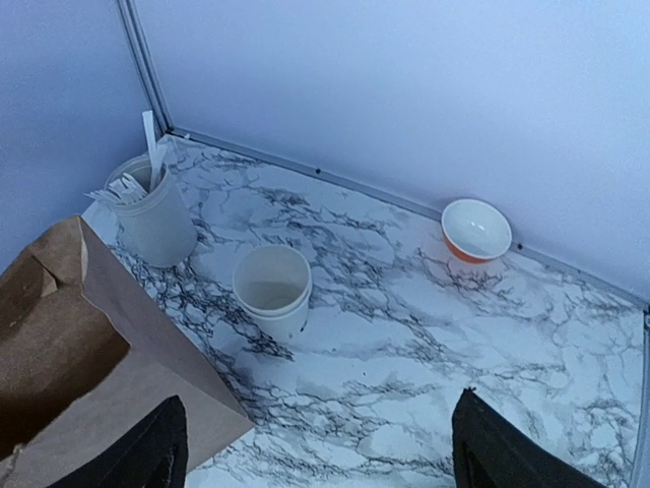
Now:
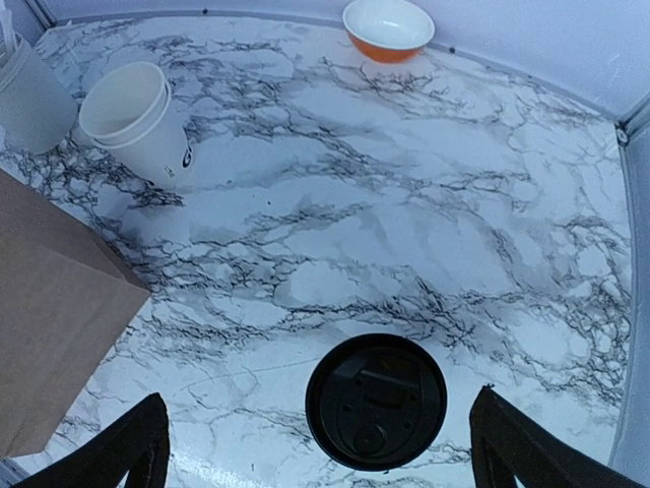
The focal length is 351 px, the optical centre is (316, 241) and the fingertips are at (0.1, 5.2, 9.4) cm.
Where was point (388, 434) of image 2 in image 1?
out of view
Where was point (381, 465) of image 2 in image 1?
out of view
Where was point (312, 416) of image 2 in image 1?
out of view
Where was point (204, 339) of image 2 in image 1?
[296, 469]
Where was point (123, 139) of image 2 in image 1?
[271, 314]
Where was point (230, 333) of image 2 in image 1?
[317, 468]
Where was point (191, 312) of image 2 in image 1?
[288, 447]
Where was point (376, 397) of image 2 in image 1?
out of view
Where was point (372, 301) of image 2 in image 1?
[430, 459]
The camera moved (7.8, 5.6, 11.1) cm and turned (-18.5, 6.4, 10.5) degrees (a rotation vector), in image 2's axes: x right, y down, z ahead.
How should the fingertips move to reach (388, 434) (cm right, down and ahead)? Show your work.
In image 1: out of view, so can't triangulate
Estimated depth ≈ 18.0 cm
Right of the camera ≈ 4.2 cm
Down from the camera ≈ 11.2 cm
Offset = (right, down, depth) - fingertips = (4.2, 11.2, 18.0) - (0.1, 5.2, 9.4) = (4.1, 6.0, 8.6) cm
Would the fingertips close on that exact spot? no
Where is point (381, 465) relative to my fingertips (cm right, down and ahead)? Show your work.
In image 1: out of view, so can't triangulate
Estimated depth ≈ 17.8 cm
Right of the camera ≈ 3.9 cm
Down from the camera ≈ 13.3 cm
Offset = (right, down, depth) - fingertips = (3.9, 13.3, 17.8) - (0.1, 5.2, 9.4) = (3.8, 8.1, 8.4) cm
Would the fingertips close on that exact spot? no
